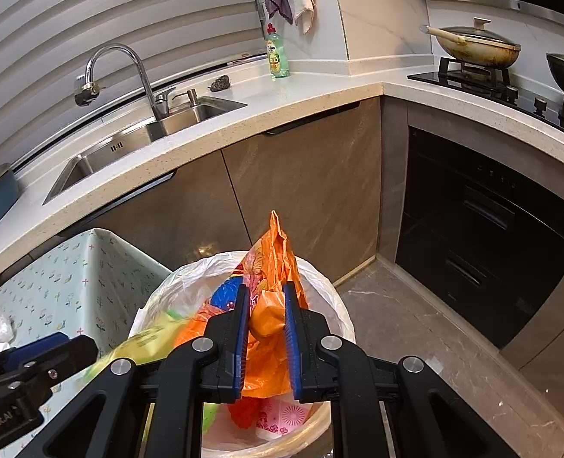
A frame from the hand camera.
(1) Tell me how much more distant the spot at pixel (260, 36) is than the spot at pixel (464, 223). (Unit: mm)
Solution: 325 millimetres
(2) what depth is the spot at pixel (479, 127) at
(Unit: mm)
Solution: 468 millimetres
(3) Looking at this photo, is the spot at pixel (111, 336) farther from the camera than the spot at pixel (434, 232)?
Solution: no
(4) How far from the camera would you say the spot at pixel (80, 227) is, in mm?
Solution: 429 millimetres
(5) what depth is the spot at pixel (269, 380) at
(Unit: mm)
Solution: 130 millimetres
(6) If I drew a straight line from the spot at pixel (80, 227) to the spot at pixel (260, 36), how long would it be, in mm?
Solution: 1068 millimetres
